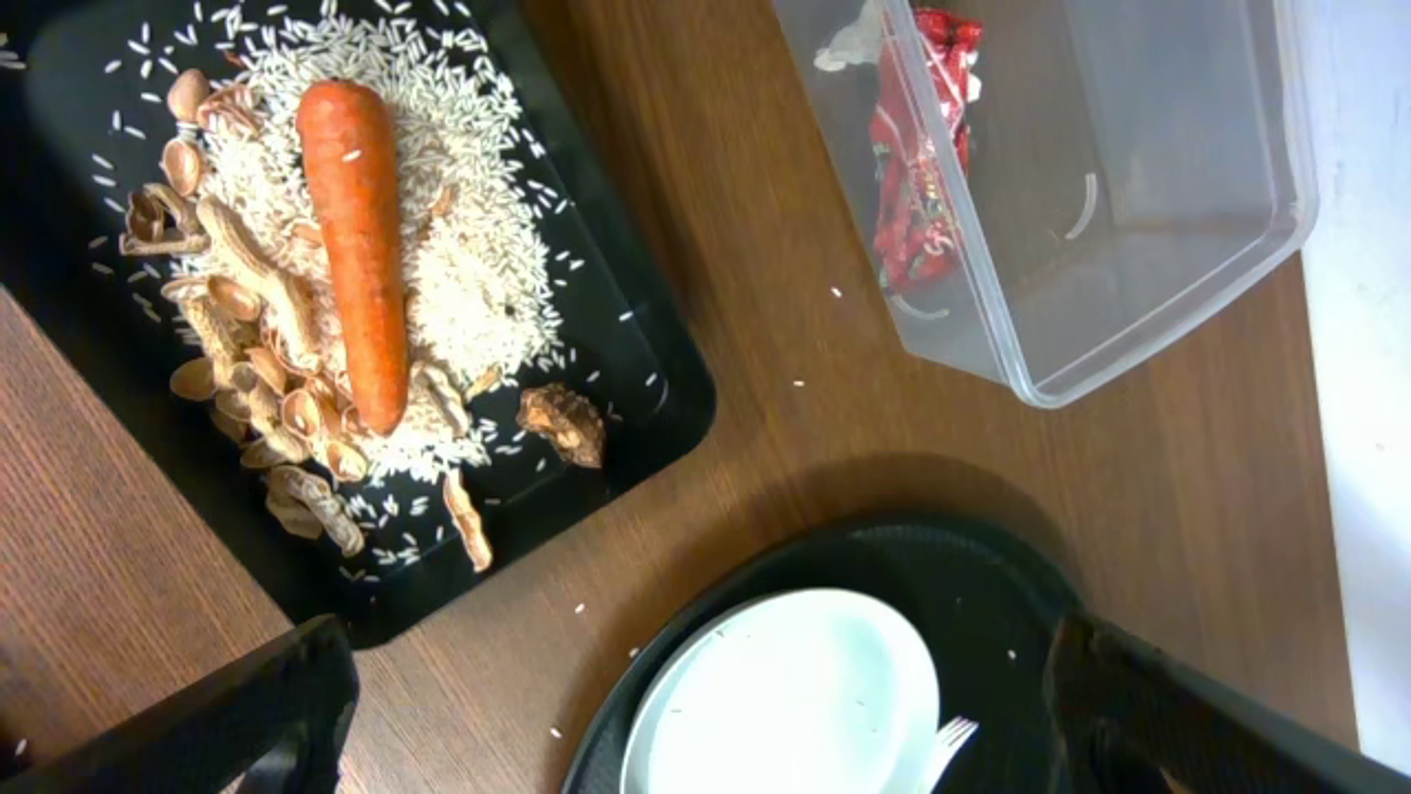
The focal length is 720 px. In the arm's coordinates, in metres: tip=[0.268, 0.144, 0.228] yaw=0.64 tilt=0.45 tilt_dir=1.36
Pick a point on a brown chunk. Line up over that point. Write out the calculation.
Brown chunk: pixel (561, 417)
Spot straight below the gripper: (520, 390)
Gap right in the picture ≈ 0.016 m
Gap up in the picture ≈ -0.011 m
Picture right, in the arm's axes = (cos(yaw), sin(yaw)) = (cos(0.64), sin(0.64)) = (0.802, 0.597)
Picture up, in the arm's axes = (-sin(yaw), cos(yaw)) = (-0.597, 0.802)
Move = gap right × picture right + gap up × picture up = 0.016 × (0.802, 0.597) + (-0.011) × (-0.597, 0.802) = (0.019, 0.001) m
New position = tip + move = (0.268, 0.144) + (0.019, 0.001) = (0.287, 0.145) m
Distance to move = √(0.019² + 0.001²) = 0.019 m
Lined up to begin with (within 0.02 m)? 0.019 < 0.02, so yes
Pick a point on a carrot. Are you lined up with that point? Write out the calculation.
Carrot: pixel (345, 117)
Spot straight below the gripper: (520, 390)
Gap right in the picture ≈ -0.060 m
Gap up in the picture ≈ 0.104 m
Picture right, in the arm's axes = (cos(yaw), sin(yaw)) = (cos(0.64), sin(0.64)) = (0.802, 0.597)
Picture up, in the arm's axes = (-sin(yaw), cos(yaw)) = (-0.597, 0.802)
Move = gap right × picture right + gap up × picture up = -0.060 × (0.802, 0.597) + 0.104 × (-0.597, 0.802) = (-0.110, 0.048) m
New position = tip + move = (0.268, 0.144) + (-0.110, 0.048) = (0.158, 0.192) m
Distance to move = √((-0.110)² + 0.048²) = 0.120 m
Lined up (within 0.02 m)? 0.120 ≥ 0.02, so no
